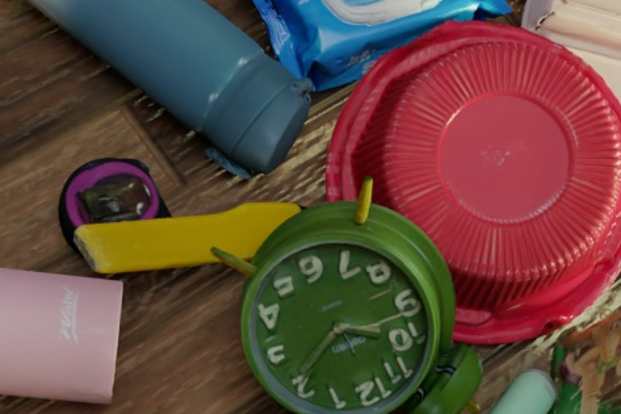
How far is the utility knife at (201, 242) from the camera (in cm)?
66.0
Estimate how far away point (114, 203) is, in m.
0.642
